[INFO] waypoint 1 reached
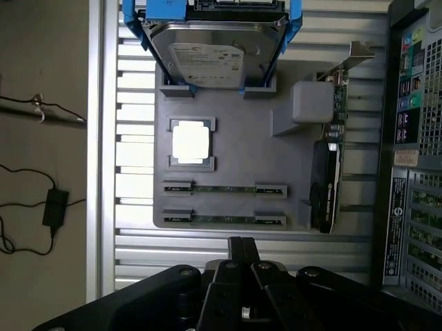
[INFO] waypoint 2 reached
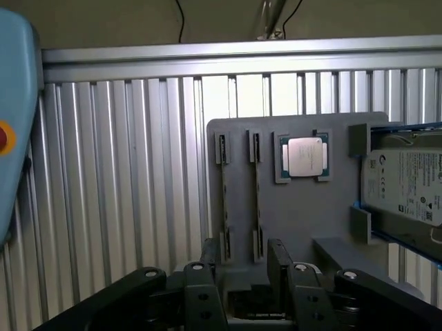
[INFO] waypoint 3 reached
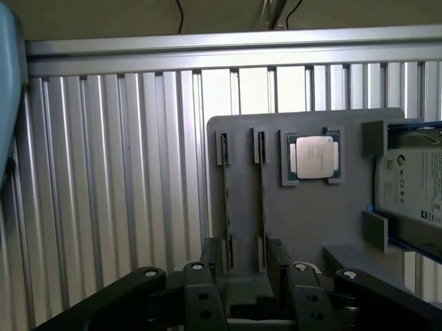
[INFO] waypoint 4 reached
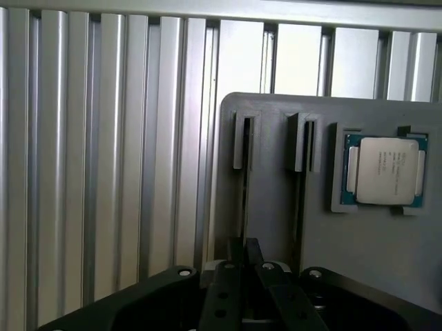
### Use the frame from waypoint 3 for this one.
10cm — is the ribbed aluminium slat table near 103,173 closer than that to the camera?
No

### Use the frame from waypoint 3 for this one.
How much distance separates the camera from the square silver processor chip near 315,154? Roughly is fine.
It's about 27cm away.

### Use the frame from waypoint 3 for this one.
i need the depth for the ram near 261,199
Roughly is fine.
28cm or so.

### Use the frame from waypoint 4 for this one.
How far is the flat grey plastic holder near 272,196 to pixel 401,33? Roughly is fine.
14cm

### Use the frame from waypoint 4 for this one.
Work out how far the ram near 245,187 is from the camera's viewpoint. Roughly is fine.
18cm or so.

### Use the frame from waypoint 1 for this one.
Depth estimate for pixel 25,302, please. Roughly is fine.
Close to 124cm.

